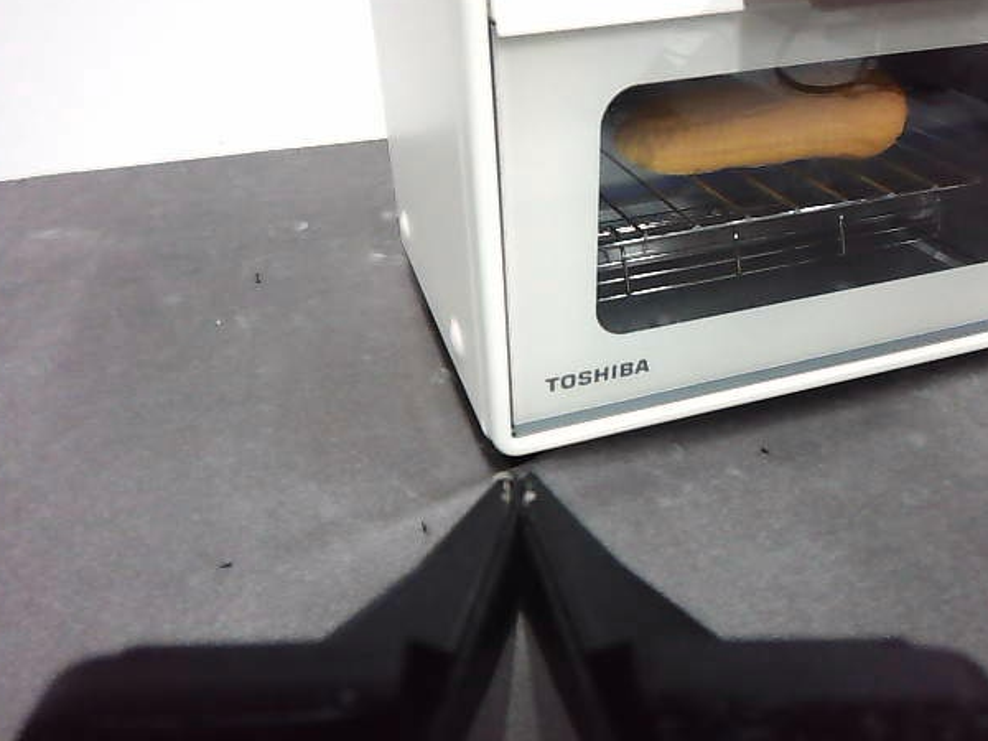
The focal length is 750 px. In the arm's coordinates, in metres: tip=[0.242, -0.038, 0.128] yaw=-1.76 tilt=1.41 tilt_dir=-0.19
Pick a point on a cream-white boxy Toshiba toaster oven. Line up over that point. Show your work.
Cream-white boxy Toshiba toaster oven: at (458, 198)
Where the gripper would land: below the image
Error right in the image ~ -0.018 m
Error up in the image ~ 0.139 m
Image right, in the arm's axes = (cos(yaw), sin(yaw)) = (cos(-1.76), sin(-1.76)) = (-0.188, -0.982)
Image up, in the arm's axes = (-sin(yaw), cos(yaw)) = (0.982, -0.188)
Move = error right * image right + error up * image up = -0.018 * (-0.188, -0.982) + 0.139 * (0.982, -0.188) = (0.140, -0.008) m
Target = tip + move = (0.242, -0.038) + (0.140, -0.008) = (0.382, -0.046) m
Distance to move = sqrt(0.140**2 + (-0.008)**2) = 0.140 m
Lined up to begin with (within 0.02 m)? 0.140 >= 0.02, so no
